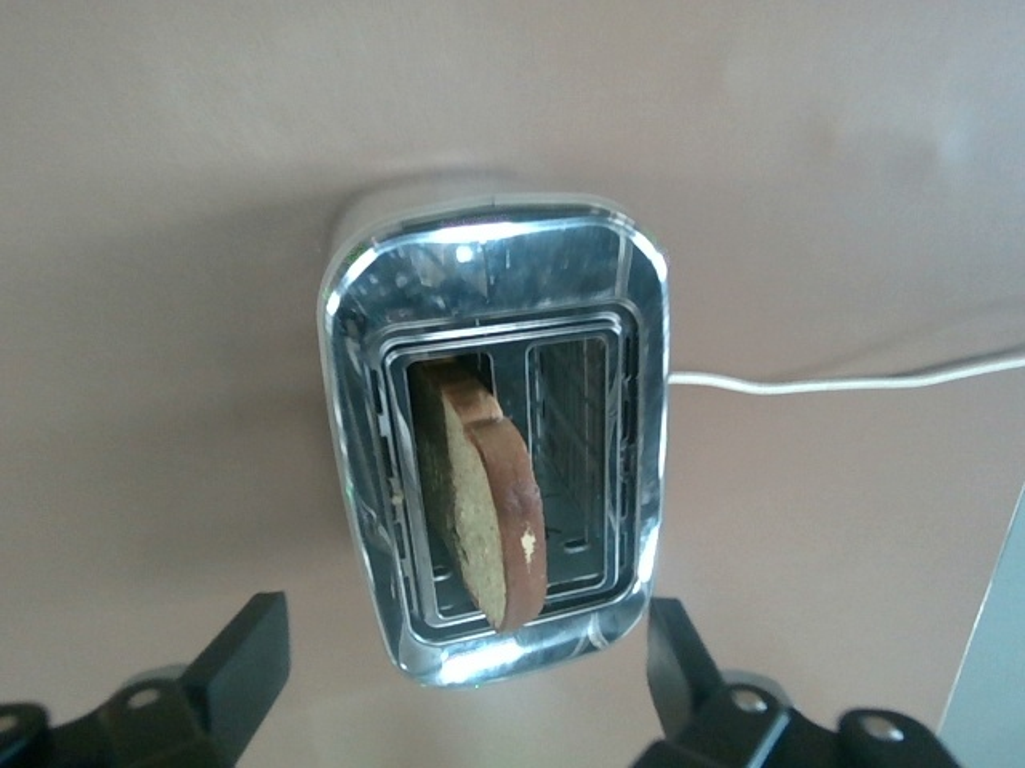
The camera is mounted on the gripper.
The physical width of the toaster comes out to 157 millimeters.
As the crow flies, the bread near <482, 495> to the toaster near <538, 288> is 88 millimeters.
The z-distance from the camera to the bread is 251 millimeters.
